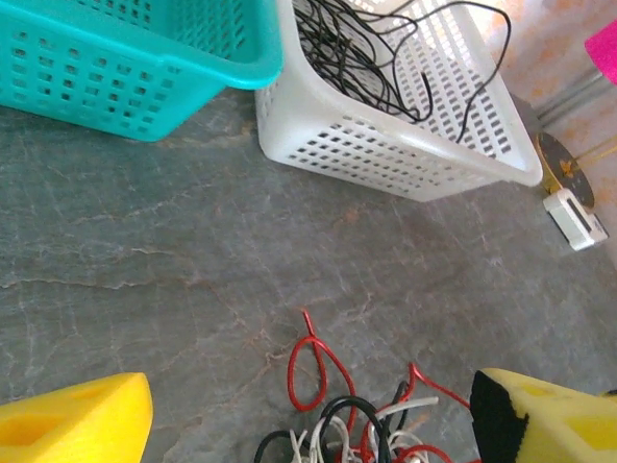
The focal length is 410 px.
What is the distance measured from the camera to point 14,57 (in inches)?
7.31

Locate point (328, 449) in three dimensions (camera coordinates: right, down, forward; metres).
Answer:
(0.012, 0.129, 0.238)

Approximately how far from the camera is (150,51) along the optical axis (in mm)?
169

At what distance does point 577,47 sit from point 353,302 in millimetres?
694

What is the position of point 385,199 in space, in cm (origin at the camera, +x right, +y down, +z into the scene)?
(7.3, -3.0, 39.4)

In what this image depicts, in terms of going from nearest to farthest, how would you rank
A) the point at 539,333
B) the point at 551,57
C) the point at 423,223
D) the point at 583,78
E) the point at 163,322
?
the point at 163,322 < the point at 423,223 < the point at 539,333 < the point at 551,57 < the point at 583,78

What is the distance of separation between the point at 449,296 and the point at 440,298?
1.5 centimetres

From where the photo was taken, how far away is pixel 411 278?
1.188 feet

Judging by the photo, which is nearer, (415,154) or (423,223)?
(415,154)

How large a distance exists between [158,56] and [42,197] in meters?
0.110

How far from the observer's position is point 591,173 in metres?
0.770

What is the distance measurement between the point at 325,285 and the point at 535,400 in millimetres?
234

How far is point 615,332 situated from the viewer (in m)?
0.551

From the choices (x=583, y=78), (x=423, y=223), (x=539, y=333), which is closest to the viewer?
(x=423, y=223)

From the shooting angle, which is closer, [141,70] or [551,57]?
[141,70]

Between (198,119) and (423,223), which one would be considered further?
(423,223)

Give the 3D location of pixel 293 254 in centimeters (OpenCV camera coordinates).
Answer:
(-1.1, 1.7, 30.0)

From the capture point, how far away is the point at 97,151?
0.251 meters

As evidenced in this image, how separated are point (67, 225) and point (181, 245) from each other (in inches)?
2.50

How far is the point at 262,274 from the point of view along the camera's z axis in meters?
0.277

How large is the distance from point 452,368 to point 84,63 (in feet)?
1.087

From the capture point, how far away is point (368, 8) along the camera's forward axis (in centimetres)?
52.8

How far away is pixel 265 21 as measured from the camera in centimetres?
23.0
